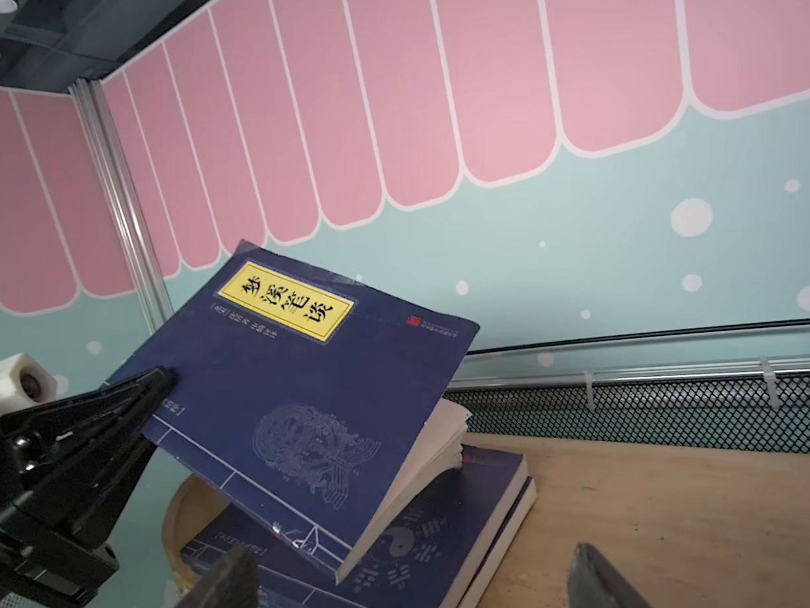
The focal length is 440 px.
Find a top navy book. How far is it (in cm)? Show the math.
Location: (315, 368)
Endpoints: (215, 486), (364, 285)
Apparent size = sqrt((364 - 215)**2 + (486 - 285)**2) = 250 px
Physical size ~ 12.9 cm
Distance from the camera = focal length * physical size / apparent size = 440 * 12.9 / 250 = 22.7 cm
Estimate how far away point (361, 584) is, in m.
0.22
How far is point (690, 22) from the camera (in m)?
0.35
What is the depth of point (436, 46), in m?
0.47
